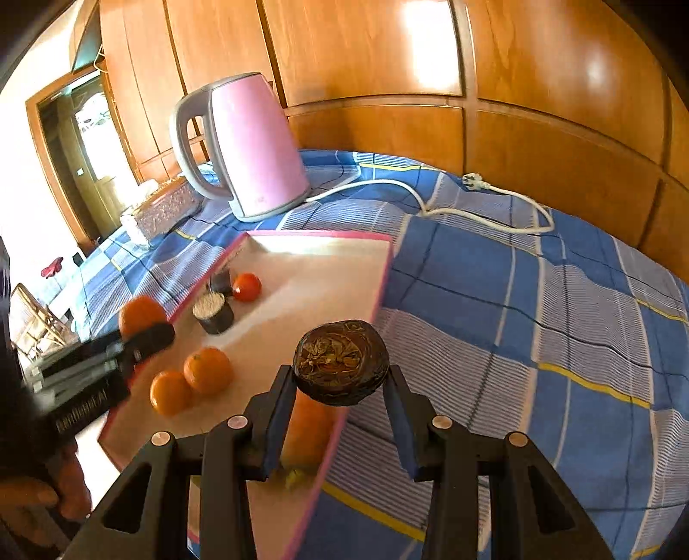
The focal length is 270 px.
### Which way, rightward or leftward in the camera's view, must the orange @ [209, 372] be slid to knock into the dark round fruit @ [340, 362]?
rightward

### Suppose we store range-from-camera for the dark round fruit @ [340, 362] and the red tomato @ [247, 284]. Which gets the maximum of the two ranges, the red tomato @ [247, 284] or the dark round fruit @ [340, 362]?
the red tomato

